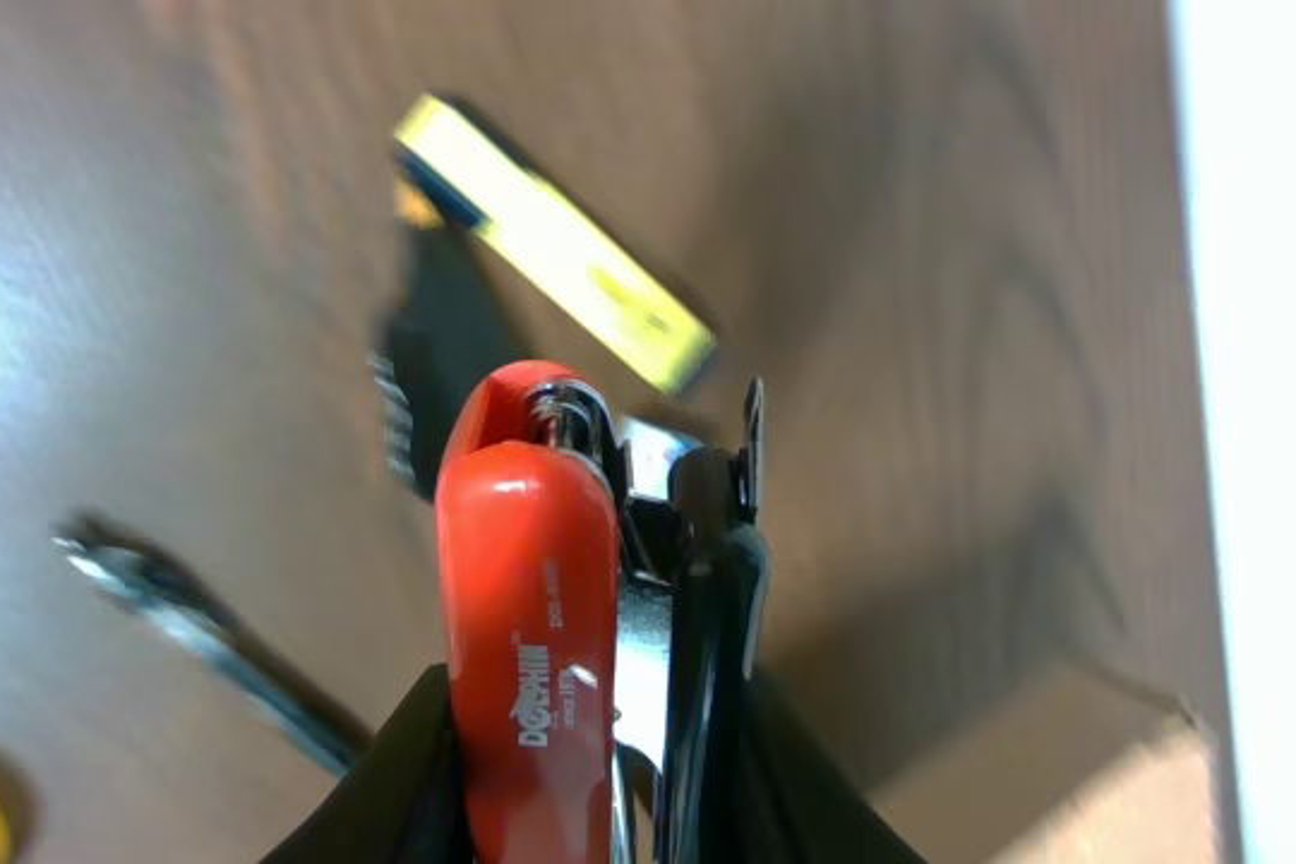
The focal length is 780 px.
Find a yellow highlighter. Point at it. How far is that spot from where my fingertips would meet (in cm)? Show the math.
Where the fingertips would meet: pixel (584, 708), depth ≈ 9.5 cm
Yellow highlighter: pixel (481, 188), depth ≈ 22.0 cm
Forward = object depth − fingertip depth = 22.0 − 9.5 = 12.5 cm
Right of the fingertips ≈ -3.1 cm
Down from the fingertips ≈ -10.3 cm
Straight-line distance = √(forward² + right² + down²) = √(12.5² + (-3.1)² + (-10.3)²) = 16.5 cm
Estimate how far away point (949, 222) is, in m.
0.29
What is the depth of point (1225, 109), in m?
0.31
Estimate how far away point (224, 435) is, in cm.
22.7
